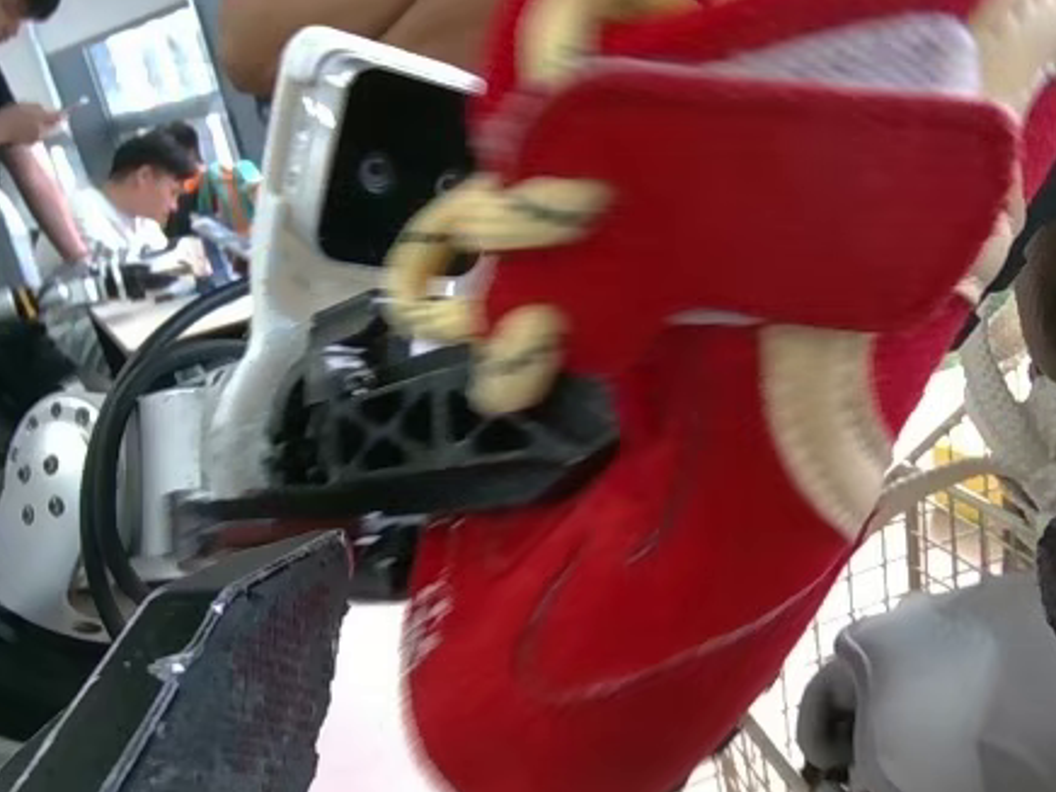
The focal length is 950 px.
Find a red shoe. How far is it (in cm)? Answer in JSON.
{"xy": [844, 117], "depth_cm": 7.4}
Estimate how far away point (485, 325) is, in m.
0.093
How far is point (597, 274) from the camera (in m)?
0.087
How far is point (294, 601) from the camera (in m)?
0.086
